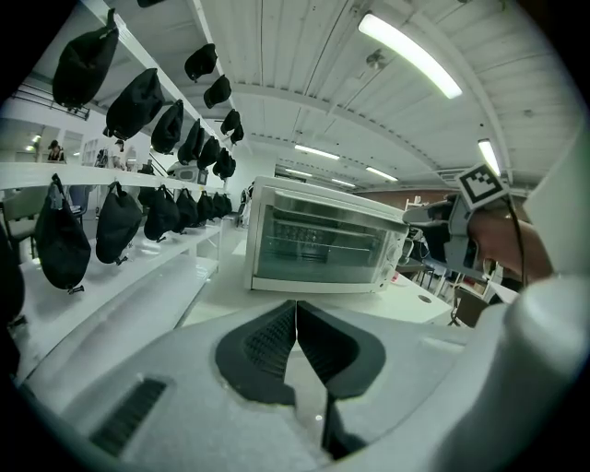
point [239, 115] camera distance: 100.9 centimeters
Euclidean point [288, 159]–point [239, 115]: 367.5 centimeters
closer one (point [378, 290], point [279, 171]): Point [378, 290]
